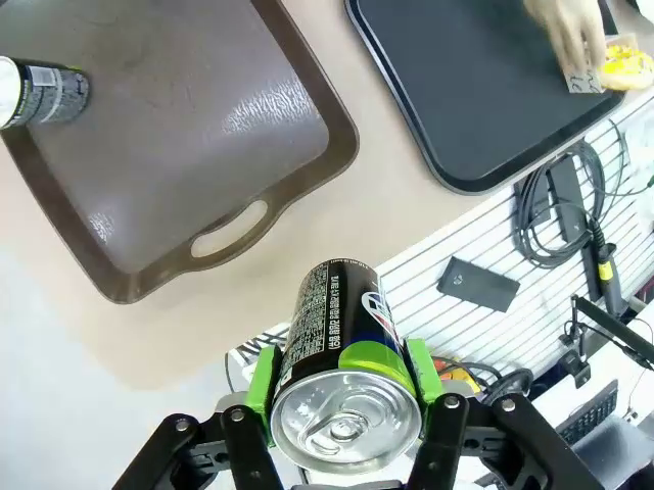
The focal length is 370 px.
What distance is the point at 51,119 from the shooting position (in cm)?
23.4

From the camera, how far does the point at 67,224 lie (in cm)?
30.0

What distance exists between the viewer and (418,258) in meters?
0.55

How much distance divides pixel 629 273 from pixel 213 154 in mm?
899

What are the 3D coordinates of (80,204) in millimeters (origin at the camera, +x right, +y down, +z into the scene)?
(-243, -44, 307)

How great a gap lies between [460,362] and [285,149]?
0.47 metres

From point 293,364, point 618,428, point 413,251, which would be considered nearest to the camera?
point 293,364

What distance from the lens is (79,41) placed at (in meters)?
0.25

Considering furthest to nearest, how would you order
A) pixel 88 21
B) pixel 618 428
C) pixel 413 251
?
pixel 618 428 → pixel 413 251 → pixel 88 21

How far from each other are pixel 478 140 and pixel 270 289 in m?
0.26

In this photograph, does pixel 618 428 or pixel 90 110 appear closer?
pixel 90 110

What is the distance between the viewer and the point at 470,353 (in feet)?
2.09

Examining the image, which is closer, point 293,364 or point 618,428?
point 293,364

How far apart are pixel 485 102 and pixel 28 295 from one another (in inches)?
21.61

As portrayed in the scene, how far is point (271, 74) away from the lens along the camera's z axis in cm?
29.7

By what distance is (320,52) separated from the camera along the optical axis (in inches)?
11.71

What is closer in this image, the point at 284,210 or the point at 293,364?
the point at 293,364

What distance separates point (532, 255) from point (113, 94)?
64.0cm

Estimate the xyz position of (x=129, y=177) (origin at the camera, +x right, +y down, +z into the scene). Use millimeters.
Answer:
(-184, -68, 307)

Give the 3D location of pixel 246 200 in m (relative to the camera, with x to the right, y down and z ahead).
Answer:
(-0.073, -0.045, 0.333)

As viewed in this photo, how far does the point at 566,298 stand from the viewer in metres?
0.64

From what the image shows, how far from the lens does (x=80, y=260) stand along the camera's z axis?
0.30 m

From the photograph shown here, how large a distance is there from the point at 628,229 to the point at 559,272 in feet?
0.76
